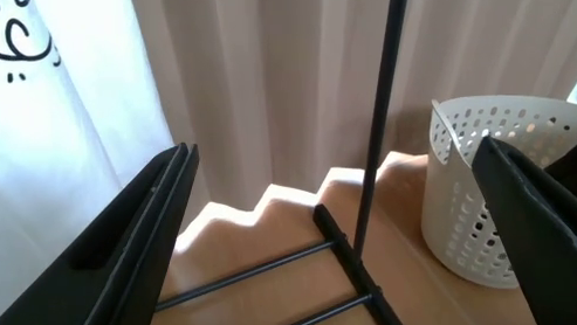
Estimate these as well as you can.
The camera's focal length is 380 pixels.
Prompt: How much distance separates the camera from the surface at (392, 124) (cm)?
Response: Estimated at 108.3 centimeters.

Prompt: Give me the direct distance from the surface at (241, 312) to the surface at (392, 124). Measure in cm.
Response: Just about 64.2 centimeters.

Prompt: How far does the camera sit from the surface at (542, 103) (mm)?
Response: Looks like 910 millimeters.

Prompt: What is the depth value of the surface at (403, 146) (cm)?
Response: It's roughly 117.3 centimeters from the lens.

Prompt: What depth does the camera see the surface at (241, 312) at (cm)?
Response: 85.2 centimeters.

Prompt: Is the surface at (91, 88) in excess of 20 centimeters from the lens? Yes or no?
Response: yes

